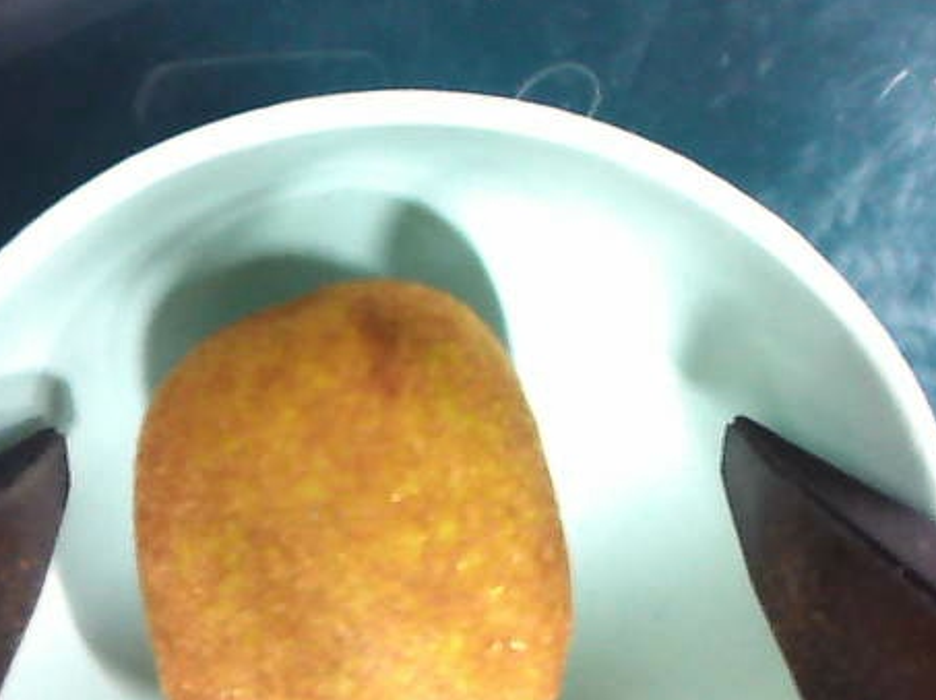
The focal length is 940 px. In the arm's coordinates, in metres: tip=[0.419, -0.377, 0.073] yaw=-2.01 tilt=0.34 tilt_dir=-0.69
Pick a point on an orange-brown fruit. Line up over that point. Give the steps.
Orange-brown fruit: at (354, 502)
Going straight down, the gripper lands at: (407, 449)
Gap right in the image: about -0.007 m
Gap up in the image: about -0.002 m
Image right, in the arm's axes = (cos(yaw), sin(yaw)) = (cos(-2.01), sin(-2.01)) = (-0.425, -0.905)
Image up, in the arm's axes = (-sin(yaw), cos(yaw)) = (0.905, -0.425)
Move = gap right * image right + gap up * image up = -0.007 * (-0.425, -0.905) + (-0.002) * (0.905, -0.425) = (0.001, 0.007) m
Target = tip + move = (0.419, -0.377) + (0.001, 0.007) = (0.420, -0.370) m
Length of the move = sqrt(0.001^2 + 0.007^2) = 0.007 m
Lined up already (within 0.02 m)? 0.007 < 0.02, so yes
